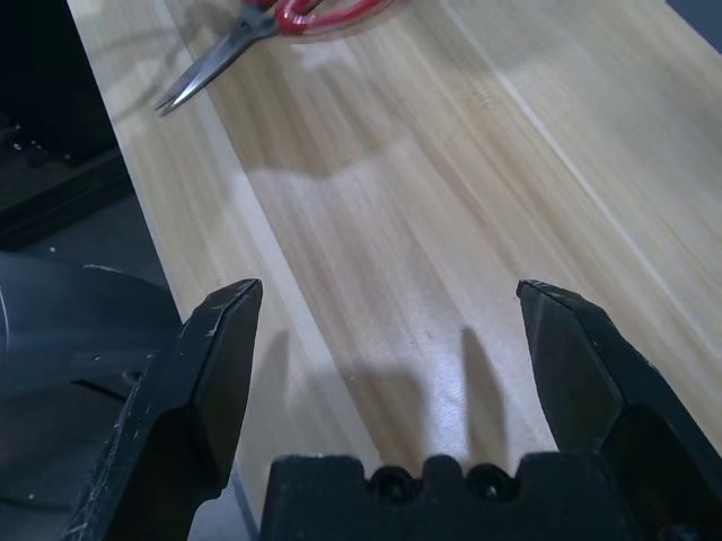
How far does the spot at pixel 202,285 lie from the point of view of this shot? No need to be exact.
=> Maybe 0.20 m.
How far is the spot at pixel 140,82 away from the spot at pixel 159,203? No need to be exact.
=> Straight line: 0.08 m.
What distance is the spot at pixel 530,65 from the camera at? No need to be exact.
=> That's 0.23 m.
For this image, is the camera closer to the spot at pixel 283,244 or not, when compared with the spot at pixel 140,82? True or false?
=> True
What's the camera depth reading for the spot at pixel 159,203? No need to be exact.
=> Roughly 0.22 m from the viewpoint.
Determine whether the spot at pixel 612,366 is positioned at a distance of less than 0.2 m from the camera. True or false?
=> True
